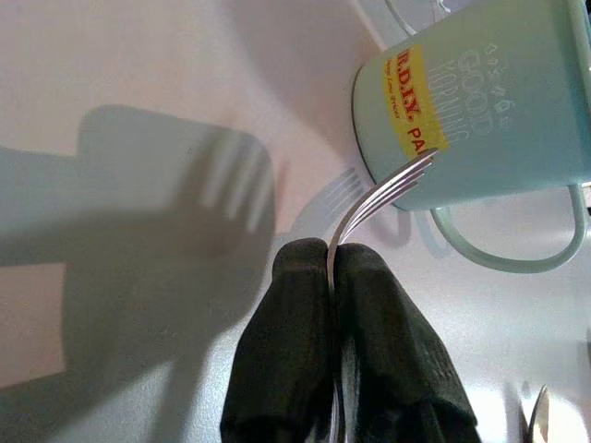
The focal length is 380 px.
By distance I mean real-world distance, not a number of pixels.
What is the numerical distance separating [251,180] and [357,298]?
63mm

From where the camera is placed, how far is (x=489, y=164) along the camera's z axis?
145mm

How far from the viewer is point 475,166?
0.488 ft

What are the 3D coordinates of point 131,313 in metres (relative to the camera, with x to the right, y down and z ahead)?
(-0.039, 0.022, 0.088)

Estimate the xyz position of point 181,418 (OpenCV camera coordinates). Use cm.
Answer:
(-2.9, 4.9, 9.2)

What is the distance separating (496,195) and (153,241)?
0.139 m

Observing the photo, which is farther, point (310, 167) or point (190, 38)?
point (310, 167)

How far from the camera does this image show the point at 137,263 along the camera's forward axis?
0.299ft

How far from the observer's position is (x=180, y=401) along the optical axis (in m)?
0.093

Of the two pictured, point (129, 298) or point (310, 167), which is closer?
point (129, 298)

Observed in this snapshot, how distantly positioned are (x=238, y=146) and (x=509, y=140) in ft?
0.316

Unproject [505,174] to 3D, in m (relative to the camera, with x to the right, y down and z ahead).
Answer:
(0.081, -0.018, 0.146)

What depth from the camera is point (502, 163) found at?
0.466 feet

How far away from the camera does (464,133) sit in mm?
143

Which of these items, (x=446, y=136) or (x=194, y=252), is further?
(x=446, y=136)

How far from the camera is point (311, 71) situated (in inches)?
6.20

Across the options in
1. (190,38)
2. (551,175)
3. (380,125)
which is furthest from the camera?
(380,125)

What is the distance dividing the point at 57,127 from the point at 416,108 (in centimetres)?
12.6

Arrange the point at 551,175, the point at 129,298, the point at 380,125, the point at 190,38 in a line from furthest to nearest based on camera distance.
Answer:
the point at 380,125, the point at 551,175, the point at 190,38, the point at 129,298

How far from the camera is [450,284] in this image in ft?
0.683

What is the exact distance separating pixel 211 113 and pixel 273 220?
39 mm

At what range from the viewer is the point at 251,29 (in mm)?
134

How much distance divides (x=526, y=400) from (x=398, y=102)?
249mm
